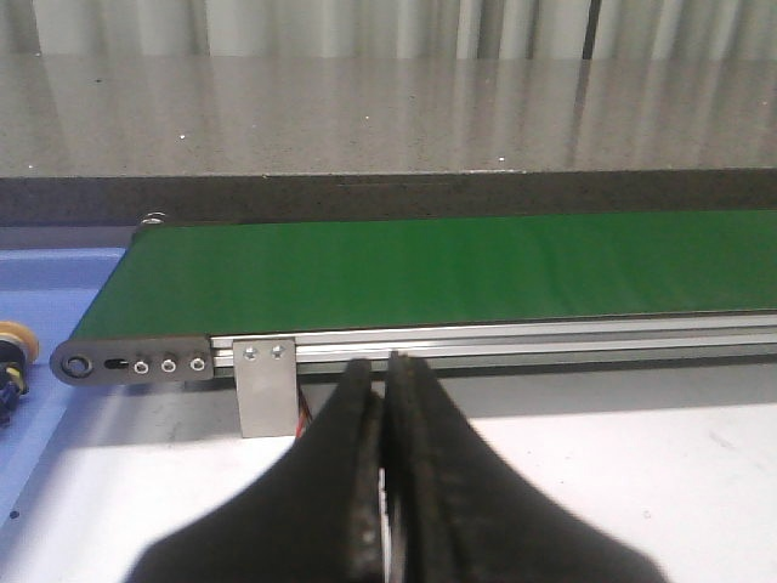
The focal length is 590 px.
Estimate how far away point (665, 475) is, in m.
0.334
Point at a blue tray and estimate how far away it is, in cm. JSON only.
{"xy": [55, 273], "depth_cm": 49.5}
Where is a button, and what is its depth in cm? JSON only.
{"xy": [13, 346], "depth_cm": 37.9}
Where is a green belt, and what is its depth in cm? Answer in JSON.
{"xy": [461, 269], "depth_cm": 39.6}
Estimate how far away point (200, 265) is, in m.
0.397
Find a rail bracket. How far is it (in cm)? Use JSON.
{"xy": [268, 386], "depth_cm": 33.8}
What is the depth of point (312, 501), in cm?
6.7
